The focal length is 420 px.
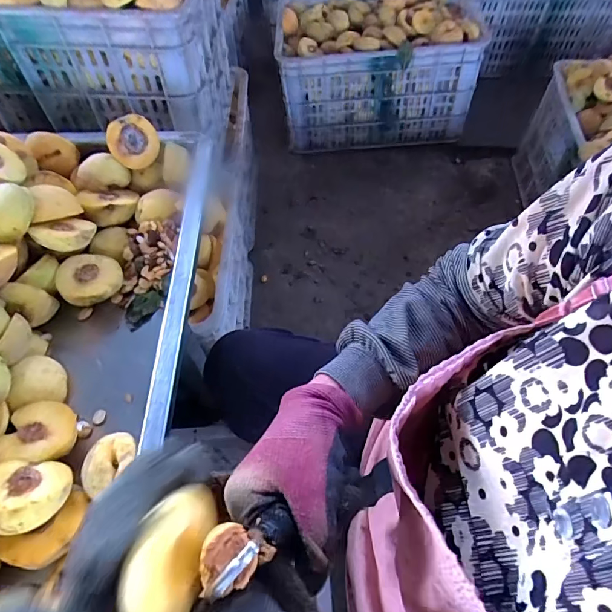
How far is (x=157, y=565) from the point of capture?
189 mm

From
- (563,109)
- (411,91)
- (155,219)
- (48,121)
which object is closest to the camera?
(155,219)

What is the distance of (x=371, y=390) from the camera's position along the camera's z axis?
0.326 m

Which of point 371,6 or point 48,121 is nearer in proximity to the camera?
point 48,121

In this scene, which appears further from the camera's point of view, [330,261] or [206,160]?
[330,261]

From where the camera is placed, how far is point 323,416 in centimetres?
29.0

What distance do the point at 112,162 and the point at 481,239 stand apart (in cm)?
46.5

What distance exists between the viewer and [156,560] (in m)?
0.189

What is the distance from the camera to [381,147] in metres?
1.241

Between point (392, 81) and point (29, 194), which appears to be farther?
point (392, 81)

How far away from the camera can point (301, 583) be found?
0.248 metres

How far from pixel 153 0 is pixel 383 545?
678mm

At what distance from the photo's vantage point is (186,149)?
1.879ft

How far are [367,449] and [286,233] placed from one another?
0.725m

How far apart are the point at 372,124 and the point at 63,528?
116.0 cm

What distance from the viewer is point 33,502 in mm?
328

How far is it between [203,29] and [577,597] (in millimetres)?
778

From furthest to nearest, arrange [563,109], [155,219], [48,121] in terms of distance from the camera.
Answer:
1. [563,109]
2. [48,121]
3. [155,219]

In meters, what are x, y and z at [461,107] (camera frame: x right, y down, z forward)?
(0.438, -0.558, 1.180)

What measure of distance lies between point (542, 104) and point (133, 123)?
103.0 cm

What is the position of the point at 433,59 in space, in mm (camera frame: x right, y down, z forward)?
(321, -619, 1057)

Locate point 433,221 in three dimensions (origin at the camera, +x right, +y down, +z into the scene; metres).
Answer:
(0.340, -0.224, 1.107)

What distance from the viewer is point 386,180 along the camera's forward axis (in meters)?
1.199
